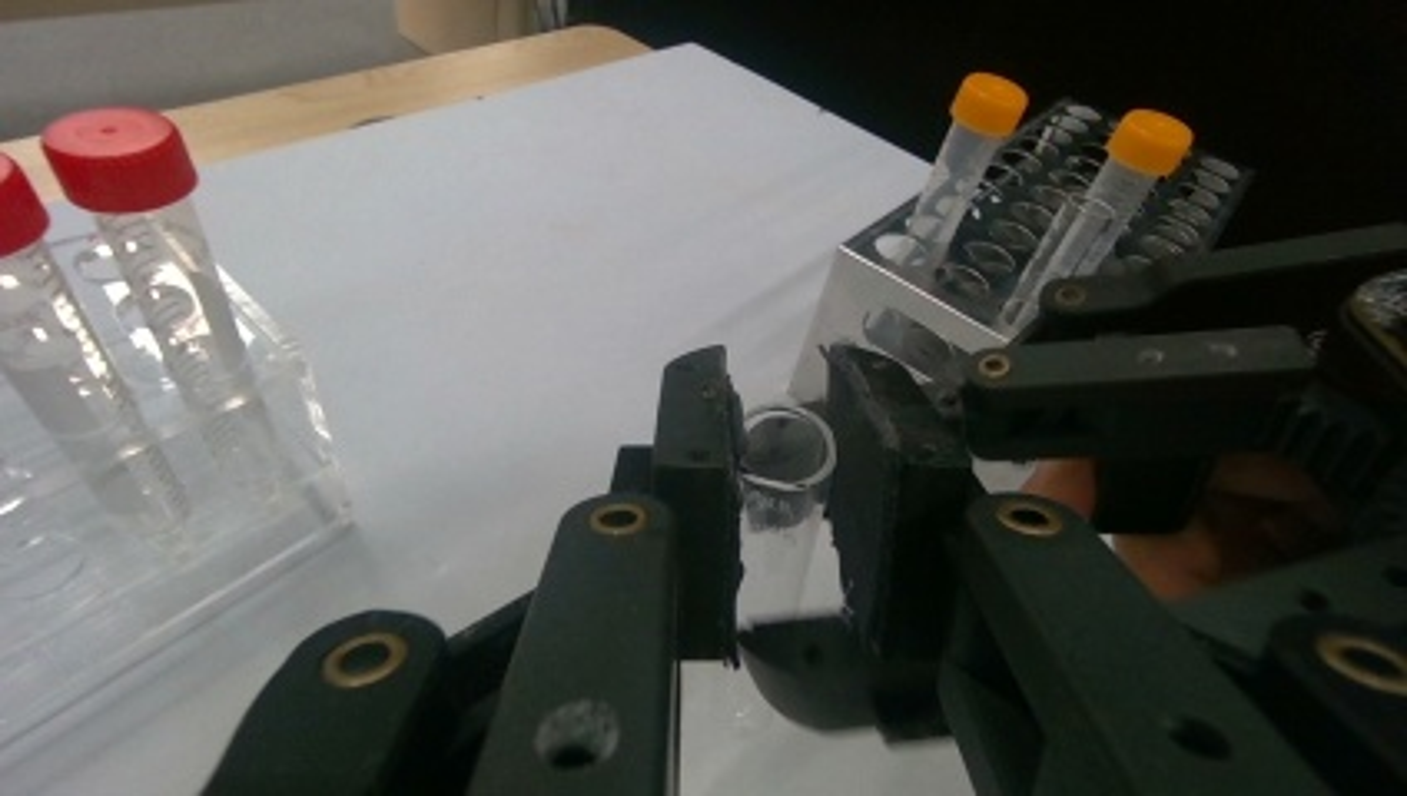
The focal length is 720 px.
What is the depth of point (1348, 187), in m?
0.693
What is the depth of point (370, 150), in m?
0.374
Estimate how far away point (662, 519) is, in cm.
7.3
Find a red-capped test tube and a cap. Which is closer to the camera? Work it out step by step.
Red-capped test tube: pixel (114, 147), depth ≈ 12.8 cm
Cap: pixel (1149, 140), depth ≈ 21.5 cm
Depths: 12.8 < 21.5
Closer: red-capped test tube
